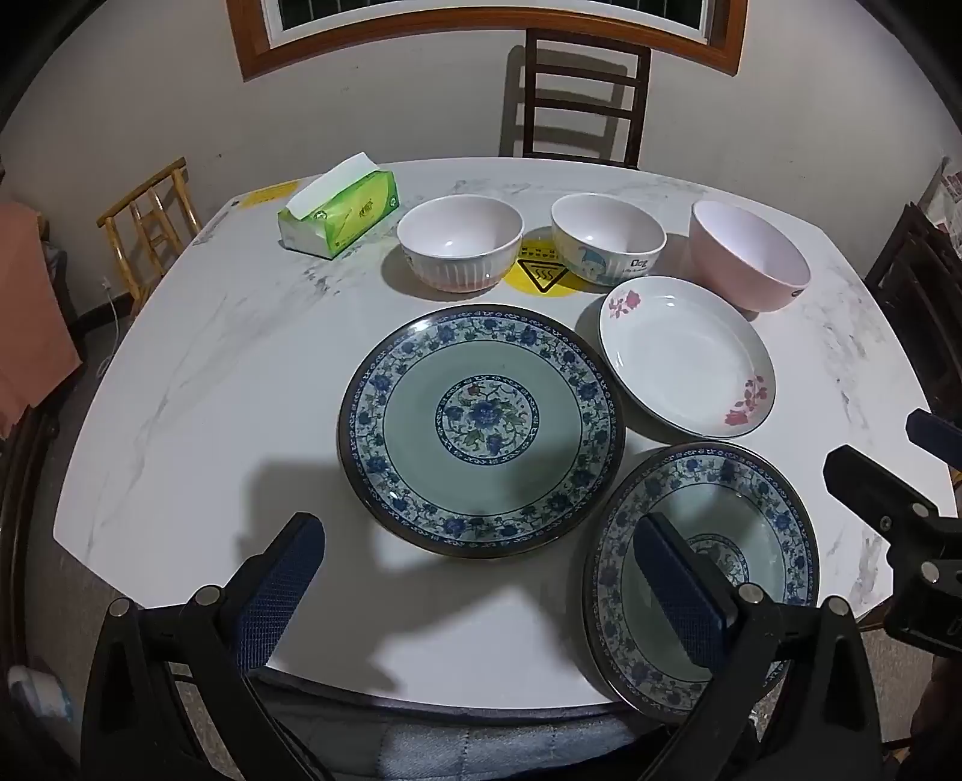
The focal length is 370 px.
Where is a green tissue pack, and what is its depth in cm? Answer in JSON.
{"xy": [355, 193], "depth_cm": 36.2}
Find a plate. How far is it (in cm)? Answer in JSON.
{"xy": [482, 424], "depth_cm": 26.0}
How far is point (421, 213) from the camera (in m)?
0.321
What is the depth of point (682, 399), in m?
0.267
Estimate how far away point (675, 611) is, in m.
0.073
